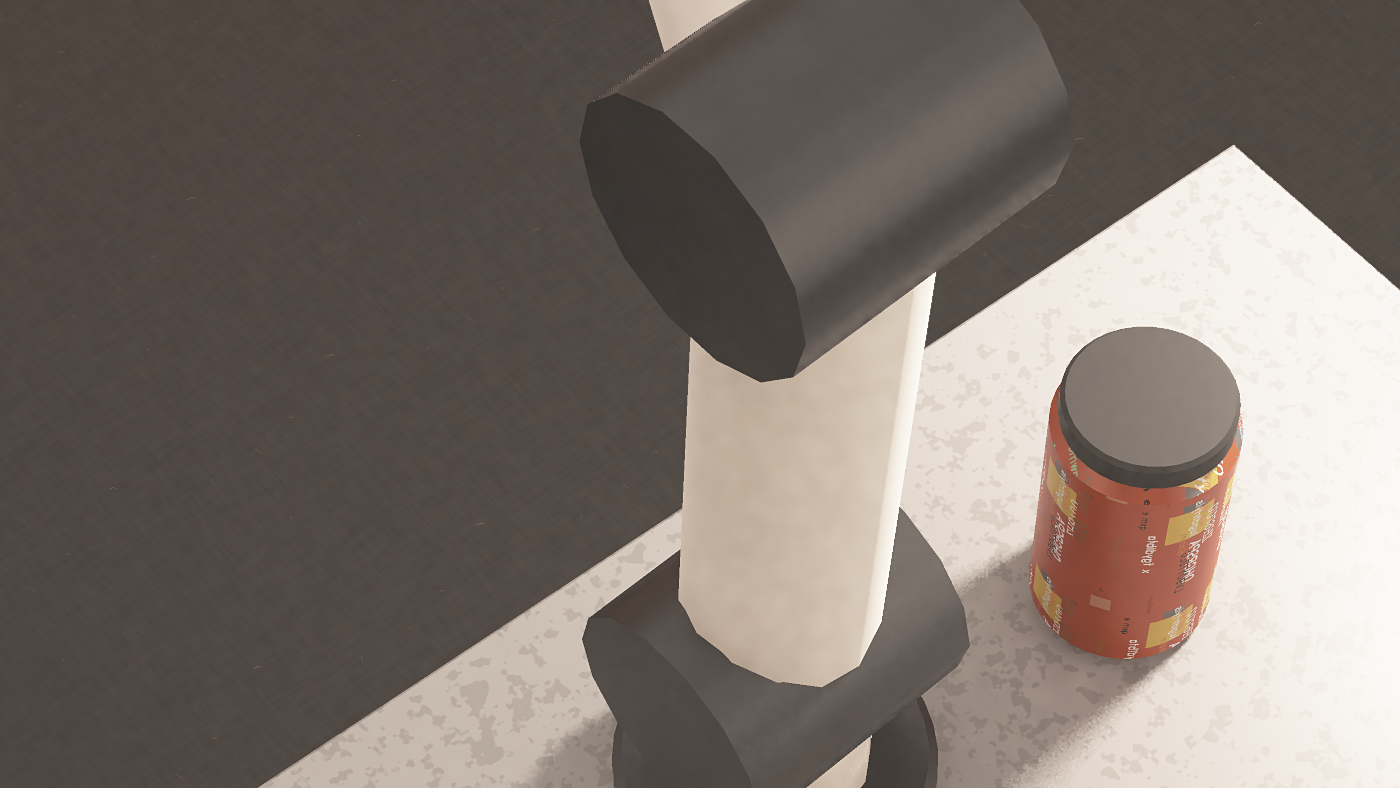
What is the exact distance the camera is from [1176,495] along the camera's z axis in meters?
1.333

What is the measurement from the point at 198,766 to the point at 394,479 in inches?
11.01

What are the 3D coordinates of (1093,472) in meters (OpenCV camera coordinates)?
(0.160, 0.032, 1.338)

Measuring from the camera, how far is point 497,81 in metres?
2.746

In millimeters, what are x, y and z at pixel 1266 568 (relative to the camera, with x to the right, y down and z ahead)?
(253, 78, 1466)

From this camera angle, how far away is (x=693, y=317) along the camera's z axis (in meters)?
1.038

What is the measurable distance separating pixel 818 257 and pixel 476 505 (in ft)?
5.086

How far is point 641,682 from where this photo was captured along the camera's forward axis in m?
1.280

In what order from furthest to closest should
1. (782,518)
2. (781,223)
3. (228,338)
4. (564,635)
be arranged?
(228,338)
(564,635)
(782,518)
(781,223)

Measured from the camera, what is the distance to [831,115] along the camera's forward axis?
3.192 ft

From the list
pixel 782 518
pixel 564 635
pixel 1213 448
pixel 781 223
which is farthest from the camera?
pixel 564 635

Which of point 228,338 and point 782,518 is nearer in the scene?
point 782,518

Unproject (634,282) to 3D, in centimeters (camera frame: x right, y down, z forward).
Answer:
(-5.2, -8.9, 262.2)

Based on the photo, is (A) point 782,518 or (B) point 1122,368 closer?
(A) point 782,518

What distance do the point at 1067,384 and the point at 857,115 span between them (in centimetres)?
39.1

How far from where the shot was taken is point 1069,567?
1394 millimetres

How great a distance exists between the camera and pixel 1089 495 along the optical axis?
4.409 feet

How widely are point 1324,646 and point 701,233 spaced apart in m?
0.547

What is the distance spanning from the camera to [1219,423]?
4.370ft

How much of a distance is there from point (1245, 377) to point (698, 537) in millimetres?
424

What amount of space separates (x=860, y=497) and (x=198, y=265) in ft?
5.148

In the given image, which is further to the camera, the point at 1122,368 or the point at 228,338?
the point at 228,338

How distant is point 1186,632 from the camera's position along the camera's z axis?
4.707 feet
